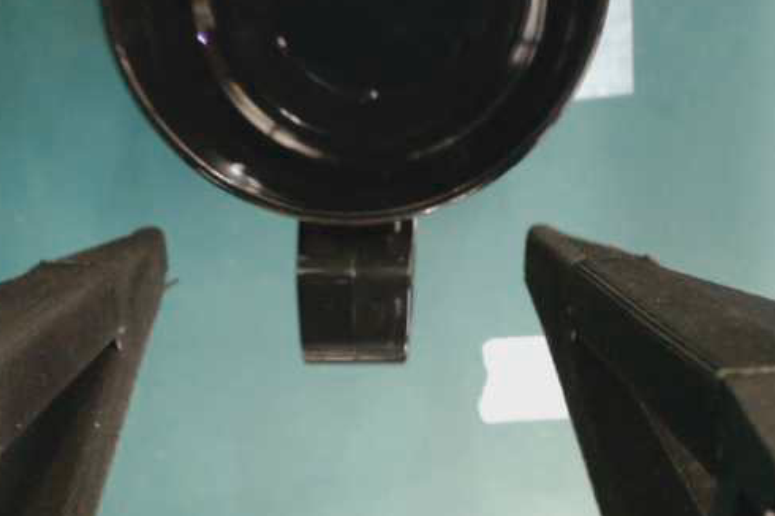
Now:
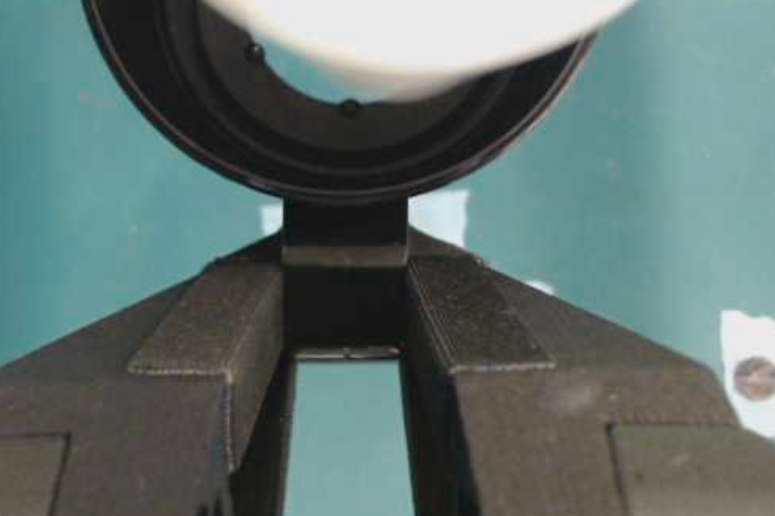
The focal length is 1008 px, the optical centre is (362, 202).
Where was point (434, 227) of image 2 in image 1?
out of view
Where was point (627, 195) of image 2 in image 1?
out of view
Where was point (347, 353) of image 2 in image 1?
moved
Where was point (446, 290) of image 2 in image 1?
on the gripper
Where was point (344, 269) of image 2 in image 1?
moved
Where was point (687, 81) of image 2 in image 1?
out of view
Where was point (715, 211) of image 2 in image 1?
out of view
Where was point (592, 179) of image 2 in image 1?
out of view
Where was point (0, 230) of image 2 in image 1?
out of view
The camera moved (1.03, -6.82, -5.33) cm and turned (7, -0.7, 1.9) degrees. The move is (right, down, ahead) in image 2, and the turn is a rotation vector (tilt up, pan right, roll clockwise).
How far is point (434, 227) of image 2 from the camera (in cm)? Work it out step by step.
In image 1: out of view, so can't triangulate
Depth ≈ 26.6 cm
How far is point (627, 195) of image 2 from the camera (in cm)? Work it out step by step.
In image 1: out of view, so can't triangulate
Depth ≈ 26.3 cm
